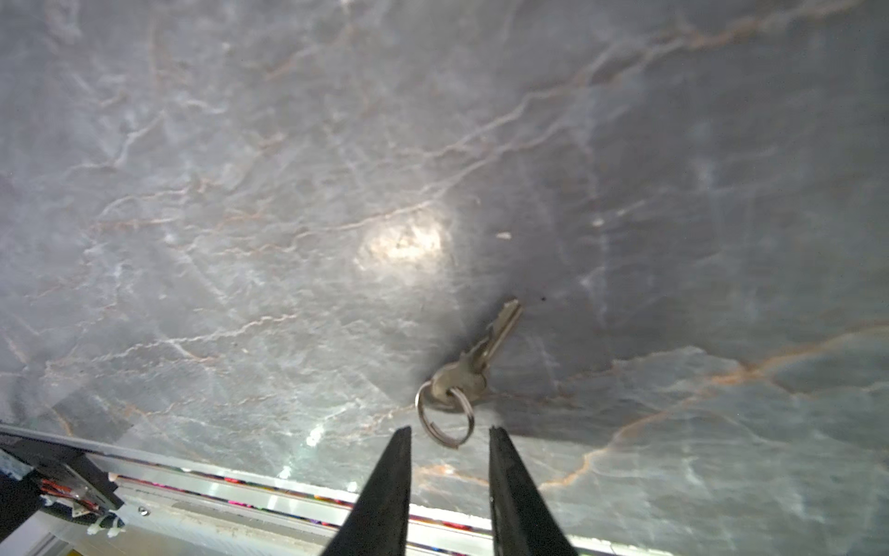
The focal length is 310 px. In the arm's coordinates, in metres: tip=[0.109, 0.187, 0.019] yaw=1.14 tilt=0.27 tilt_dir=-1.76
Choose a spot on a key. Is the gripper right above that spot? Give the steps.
Key: at (476, 360)
Spot straight below the gripper: (453, 415)
Offset right in the image ≈ 0.006 m
Offset up in the image ≈ 0.026 m
Image right, in the arm's axes = (cos(yaw), sin(yaw)) = (cos(1.14), sin(1.14)) = (0.418, 0.909)
Image up, in the arm's axes = (-sin(yaw), cos(yaw)) = (-0.909, 0.418)
Move = offset right × image right + offset up × image up = 0.006 × (0.418, 0.909) + 0.026 × (-0.909, 0.418) = (-0.021, 0.016) m
Goal = tip + move = (0.109, 0.187) + (-0.021, 0.016) = (0.088, 0.203) m
Distance to move = √((-0.021)² + 0.016²) = 0.026 m
Lined up (within 0.02 m)? 0.026 ≥ 0.02, so no
